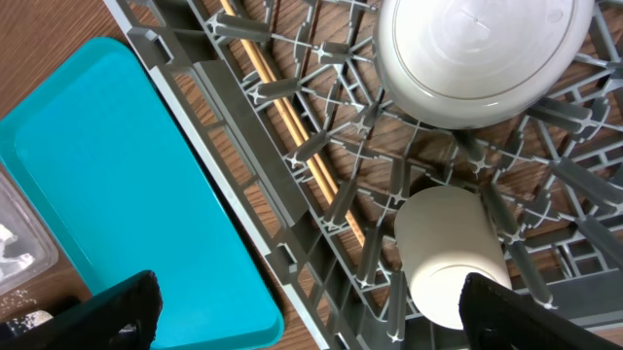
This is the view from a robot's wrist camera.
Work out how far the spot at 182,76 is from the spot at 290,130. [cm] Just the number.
14.1
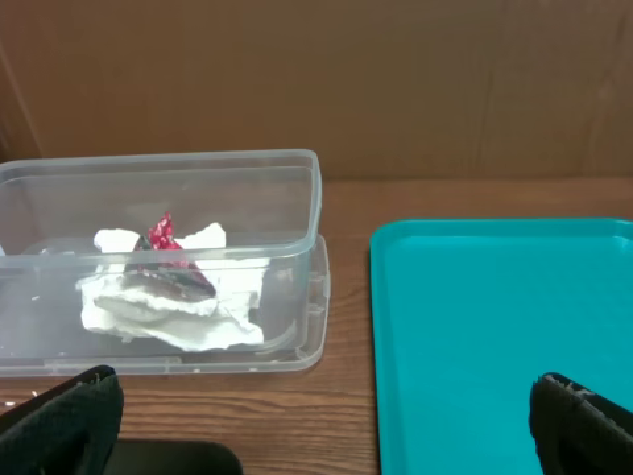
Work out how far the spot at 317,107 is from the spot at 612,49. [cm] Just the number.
36.8
